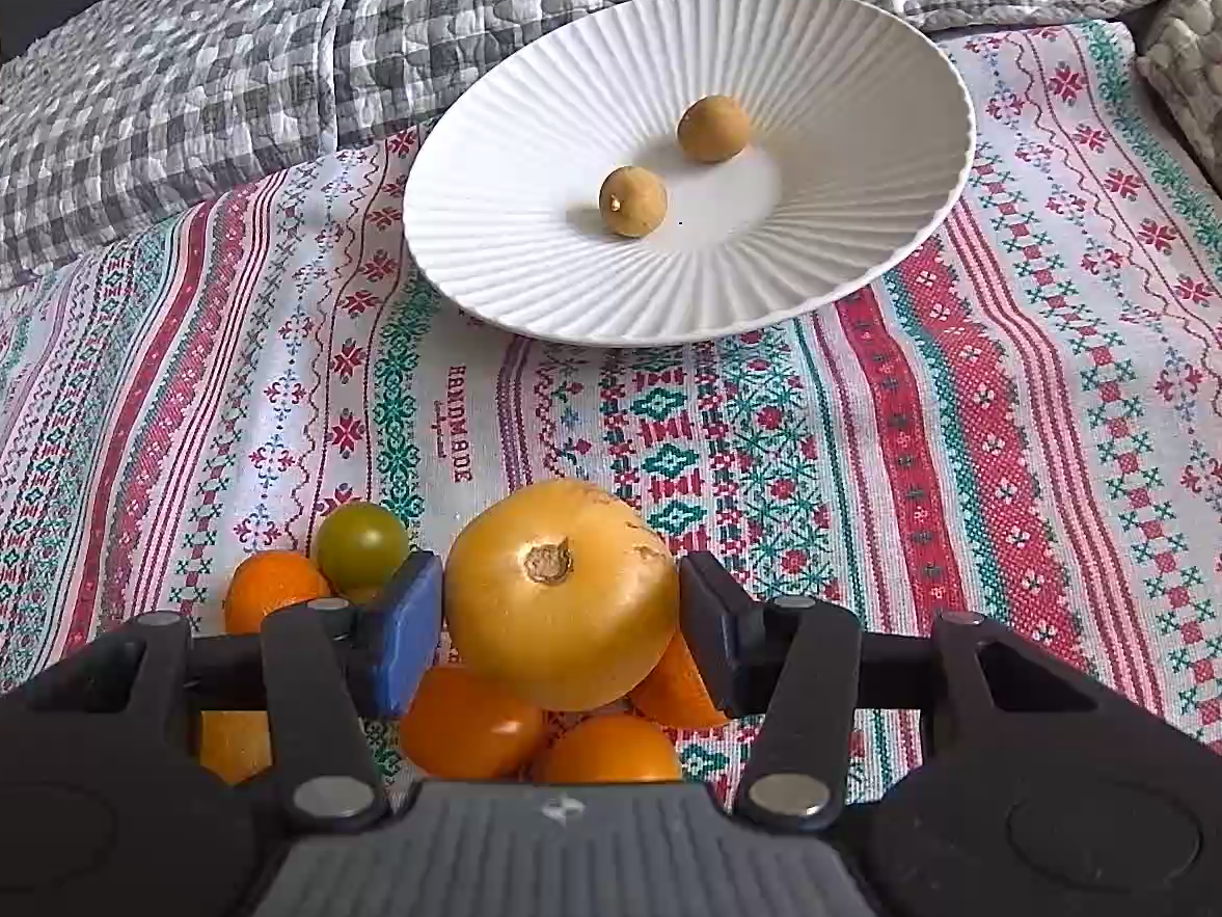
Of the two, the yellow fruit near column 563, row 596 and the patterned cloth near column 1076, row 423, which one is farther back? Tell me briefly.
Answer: Looks like the patterned cloth.
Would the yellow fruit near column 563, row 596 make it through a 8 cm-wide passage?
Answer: yes
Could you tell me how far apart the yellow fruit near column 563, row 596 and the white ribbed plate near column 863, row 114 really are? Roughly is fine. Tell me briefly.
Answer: Looks like 22 cm.
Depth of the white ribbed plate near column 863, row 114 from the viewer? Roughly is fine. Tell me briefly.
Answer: Looks like 26 cm.
